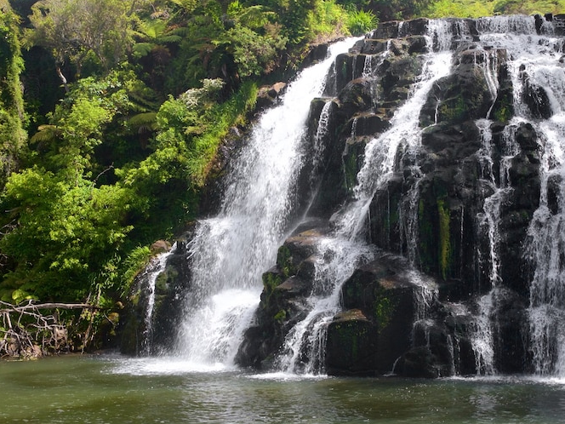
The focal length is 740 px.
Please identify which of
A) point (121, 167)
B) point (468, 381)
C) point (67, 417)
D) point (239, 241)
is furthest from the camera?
point (121, 167)

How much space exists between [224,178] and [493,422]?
1741cm

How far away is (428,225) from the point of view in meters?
20.7

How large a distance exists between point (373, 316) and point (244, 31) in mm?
17284

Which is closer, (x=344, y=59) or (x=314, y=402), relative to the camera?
(x=314, y=402)

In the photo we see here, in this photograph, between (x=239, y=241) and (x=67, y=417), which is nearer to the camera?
(x=67, y=417)

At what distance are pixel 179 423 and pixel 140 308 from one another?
1126 cm

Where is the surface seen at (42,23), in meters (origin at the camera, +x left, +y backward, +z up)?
(11.01, -34.52, 8.68)

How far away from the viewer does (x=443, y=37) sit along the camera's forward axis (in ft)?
96.4

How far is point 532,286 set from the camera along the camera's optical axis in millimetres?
19425

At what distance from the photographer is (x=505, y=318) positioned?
1876 cm

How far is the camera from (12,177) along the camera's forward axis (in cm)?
2744

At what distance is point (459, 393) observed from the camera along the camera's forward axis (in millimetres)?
15876

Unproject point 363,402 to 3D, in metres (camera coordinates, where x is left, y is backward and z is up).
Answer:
(-1.69, -15.30, -3.95)

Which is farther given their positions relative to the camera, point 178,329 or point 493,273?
point 178,329

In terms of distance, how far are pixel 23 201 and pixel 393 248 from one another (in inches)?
551

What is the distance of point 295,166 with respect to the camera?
27.0 m

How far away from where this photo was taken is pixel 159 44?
119 feet

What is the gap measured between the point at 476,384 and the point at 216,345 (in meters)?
8.22

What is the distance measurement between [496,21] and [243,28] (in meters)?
10.9

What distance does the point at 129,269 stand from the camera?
26.5m

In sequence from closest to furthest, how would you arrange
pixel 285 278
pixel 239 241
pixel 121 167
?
pixel 285 278 → pixel 239 241 → pixel 121 167

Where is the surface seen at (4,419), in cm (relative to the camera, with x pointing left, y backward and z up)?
(538, -1470, -402)
